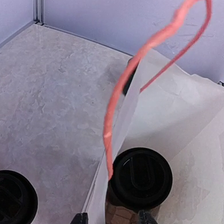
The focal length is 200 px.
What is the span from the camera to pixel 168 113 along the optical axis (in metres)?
0.237

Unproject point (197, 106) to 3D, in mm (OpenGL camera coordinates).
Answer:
(97, 6, -217)

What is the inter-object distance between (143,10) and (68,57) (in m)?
0.284

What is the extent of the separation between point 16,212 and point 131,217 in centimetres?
18.2

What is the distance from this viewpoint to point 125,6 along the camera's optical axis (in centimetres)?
60.5

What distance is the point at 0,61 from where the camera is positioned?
0.525m

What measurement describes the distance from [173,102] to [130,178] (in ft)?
0.370

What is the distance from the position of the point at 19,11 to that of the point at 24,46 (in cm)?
16.1

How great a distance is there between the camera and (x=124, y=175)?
25.8 cm

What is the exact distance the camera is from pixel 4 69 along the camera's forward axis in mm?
509

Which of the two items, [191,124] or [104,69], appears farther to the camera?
[104,69]

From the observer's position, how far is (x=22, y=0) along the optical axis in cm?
59.2

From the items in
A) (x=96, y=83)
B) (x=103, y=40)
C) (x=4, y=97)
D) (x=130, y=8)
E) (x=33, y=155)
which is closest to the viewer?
(x=33, y=155)

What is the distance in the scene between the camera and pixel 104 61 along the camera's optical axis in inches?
23.50

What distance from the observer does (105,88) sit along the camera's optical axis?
1.732 feet

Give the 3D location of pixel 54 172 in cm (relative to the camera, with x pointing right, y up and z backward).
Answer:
(-11.0, -11.6, -37.0)

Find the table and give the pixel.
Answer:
(41,96)

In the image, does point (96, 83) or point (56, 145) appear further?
point (96, 83)
